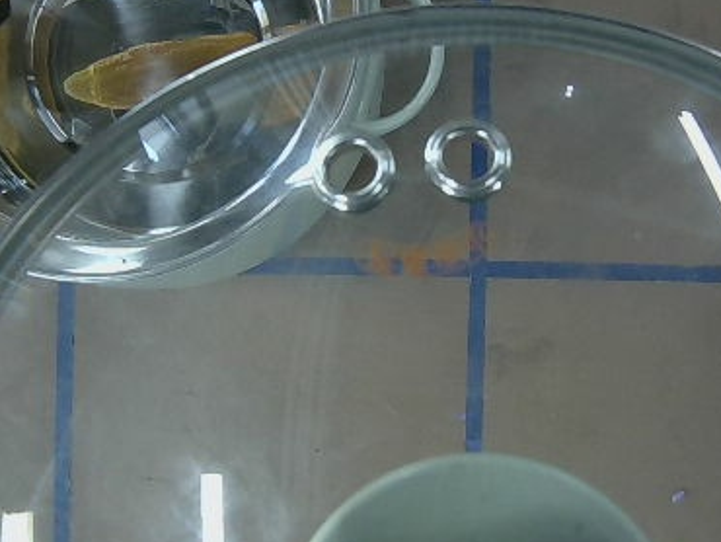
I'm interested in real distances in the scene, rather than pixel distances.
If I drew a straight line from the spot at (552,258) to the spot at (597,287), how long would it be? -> ~3.1cm
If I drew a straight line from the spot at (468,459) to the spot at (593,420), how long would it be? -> ~38.3cm
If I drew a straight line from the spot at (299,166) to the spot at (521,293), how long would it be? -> ~18.3cm
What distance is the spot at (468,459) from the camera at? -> ~15.9cm
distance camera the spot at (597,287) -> ~51.8cm
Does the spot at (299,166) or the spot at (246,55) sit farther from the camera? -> the spot at (299,166)
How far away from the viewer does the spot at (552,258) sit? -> ~52.0cm
